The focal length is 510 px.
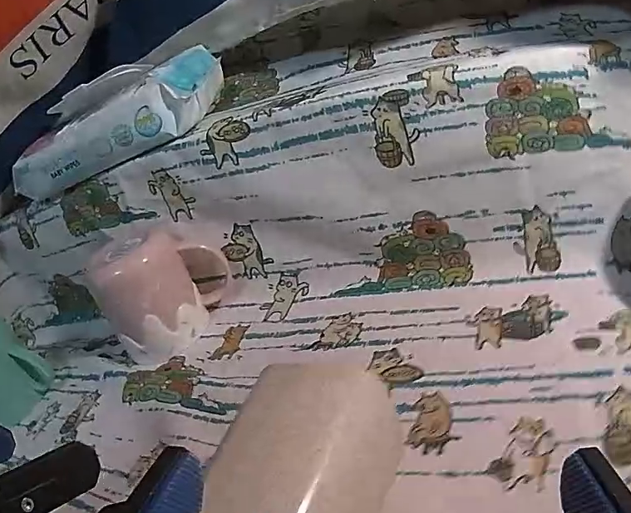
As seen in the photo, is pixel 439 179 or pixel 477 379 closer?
pixel 477 379

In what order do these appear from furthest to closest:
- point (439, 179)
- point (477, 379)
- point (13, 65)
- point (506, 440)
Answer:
point (13, 65), point (439, 179), point (477, 379), point (506, 440)

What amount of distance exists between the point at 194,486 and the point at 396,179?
0.30 meters

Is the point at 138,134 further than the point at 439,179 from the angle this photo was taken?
Yes

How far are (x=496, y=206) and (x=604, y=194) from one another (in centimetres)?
8.1

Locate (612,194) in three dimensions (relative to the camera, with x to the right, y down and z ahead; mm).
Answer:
(209, -50, 319)

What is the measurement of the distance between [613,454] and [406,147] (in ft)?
0.80

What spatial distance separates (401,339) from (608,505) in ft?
0.84

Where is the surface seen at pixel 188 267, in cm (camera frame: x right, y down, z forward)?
(-10.9, 0.8, 42.9)

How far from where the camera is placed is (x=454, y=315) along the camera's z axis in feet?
1.10

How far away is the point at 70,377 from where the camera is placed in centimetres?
43.8

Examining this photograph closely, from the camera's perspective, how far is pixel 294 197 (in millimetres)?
396

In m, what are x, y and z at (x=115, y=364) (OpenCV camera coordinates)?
(-0.177, 0.089, 0.416)

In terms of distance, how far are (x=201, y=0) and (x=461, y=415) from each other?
15.44 inches

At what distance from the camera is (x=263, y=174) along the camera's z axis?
39.5cm

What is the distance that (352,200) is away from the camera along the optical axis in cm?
38.5

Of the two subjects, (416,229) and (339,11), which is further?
(339,11)

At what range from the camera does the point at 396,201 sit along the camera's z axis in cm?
37.6

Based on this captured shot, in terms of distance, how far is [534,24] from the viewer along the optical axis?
0.36 meters

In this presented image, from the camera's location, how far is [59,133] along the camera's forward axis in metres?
0.44

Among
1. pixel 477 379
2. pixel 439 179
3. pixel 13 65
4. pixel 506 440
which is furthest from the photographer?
pixel 13 65

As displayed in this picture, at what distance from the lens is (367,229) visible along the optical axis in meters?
0.39

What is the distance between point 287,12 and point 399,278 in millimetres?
241
